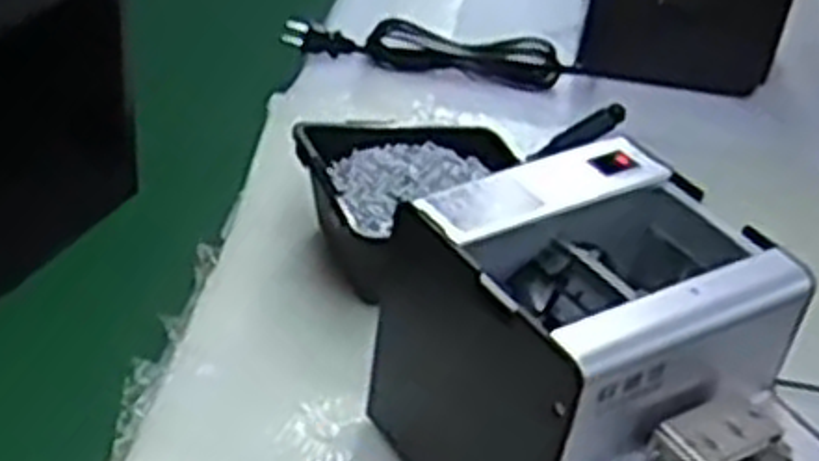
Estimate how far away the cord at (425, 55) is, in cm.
90.0
